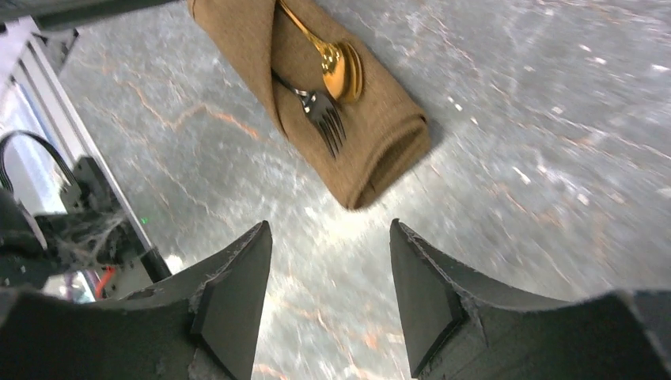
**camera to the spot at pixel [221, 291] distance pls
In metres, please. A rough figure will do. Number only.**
0.08

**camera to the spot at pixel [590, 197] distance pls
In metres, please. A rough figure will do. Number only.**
0.19

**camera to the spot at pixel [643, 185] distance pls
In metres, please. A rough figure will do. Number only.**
0.18

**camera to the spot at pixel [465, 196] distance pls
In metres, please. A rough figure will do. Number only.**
0.22

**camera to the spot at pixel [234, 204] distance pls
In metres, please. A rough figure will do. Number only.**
0.30

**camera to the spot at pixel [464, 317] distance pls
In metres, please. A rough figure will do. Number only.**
0.07

